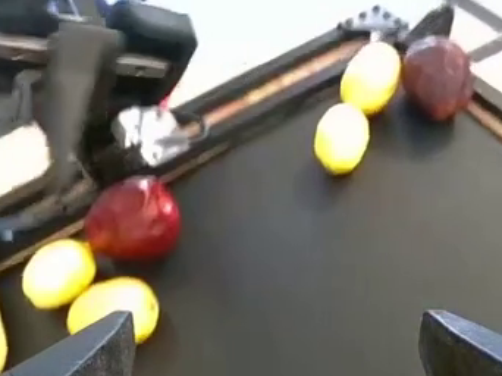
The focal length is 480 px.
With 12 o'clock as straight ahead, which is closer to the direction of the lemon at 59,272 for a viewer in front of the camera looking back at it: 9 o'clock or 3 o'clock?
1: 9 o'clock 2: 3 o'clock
2

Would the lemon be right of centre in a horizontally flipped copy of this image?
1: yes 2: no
1

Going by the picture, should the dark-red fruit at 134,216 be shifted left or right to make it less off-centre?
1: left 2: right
2

